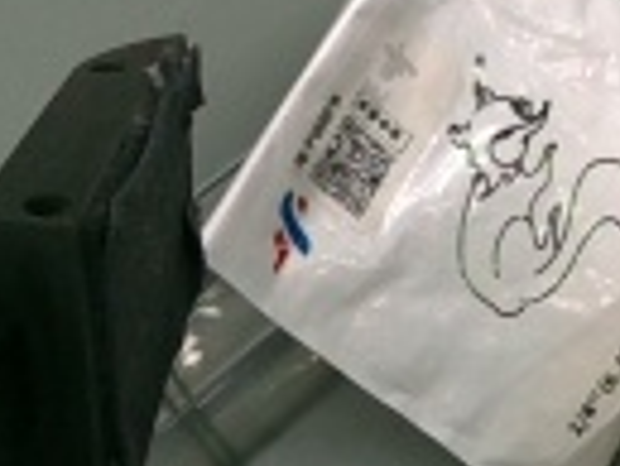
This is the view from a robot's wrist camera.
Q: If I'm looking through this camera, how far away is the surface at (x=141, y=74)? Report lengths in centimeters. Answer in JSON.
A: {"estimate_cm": 10}
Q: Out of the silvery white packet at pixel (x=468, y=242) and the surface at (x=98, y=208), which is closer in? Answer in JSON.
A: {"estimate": "surface at (x=98, y=208)"}
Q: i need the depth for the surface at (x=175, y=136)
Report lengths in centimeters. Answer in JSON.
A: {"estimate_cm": 10}
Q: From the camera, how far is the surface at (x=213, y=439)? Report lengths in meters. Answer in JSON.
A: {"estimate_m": 0.18}
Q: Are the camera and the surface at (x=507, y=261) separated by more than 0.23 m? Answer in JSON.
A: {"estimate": false}
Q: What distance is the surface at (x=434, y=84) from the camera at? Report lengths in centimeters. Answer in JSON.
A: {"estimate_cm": 15}
